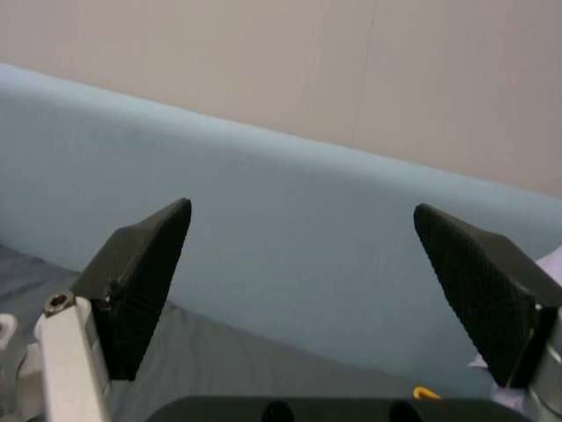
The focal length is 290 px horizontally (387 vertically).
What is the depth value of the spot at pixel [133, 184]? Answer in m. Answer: 0.712 metres
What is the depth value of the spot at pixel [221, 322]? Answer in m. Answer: 0.742 metres
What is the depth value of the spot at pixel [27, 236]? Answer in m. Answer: 0.784 metres
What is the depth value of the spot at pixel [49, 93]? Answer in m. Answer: 0.713 metres
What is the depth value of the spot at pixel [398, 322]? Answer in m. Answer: 0.675 metres
